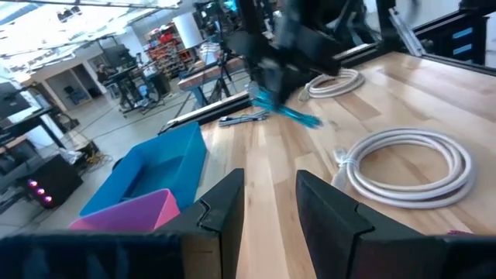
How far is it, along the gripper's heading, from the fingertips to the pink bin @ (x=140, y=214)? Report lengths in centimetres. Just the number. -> 24
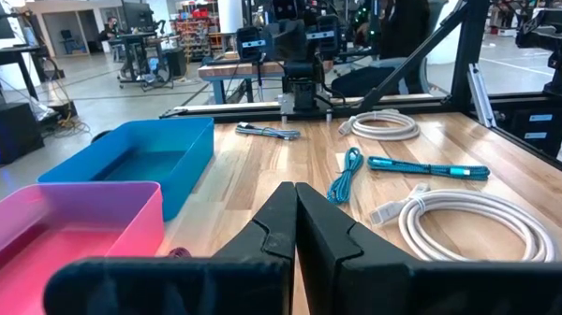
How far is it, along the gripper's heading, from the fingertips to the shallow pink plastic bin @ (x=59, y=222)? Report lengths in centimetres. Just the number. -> 24
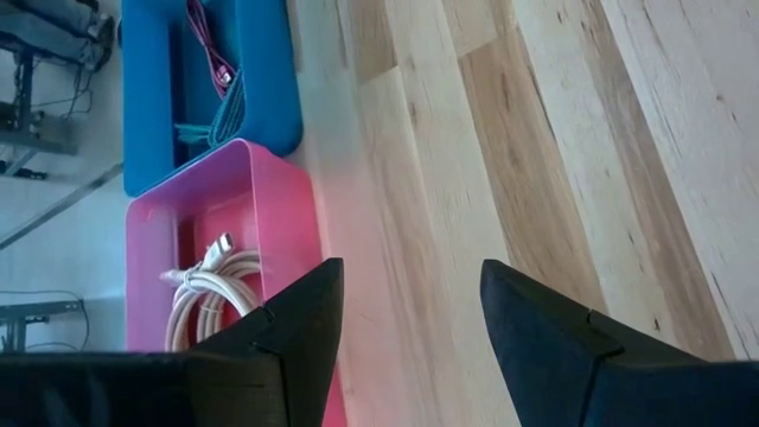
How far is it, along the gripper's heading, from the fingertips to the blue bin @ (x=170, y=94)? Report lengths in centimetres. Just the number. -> 36
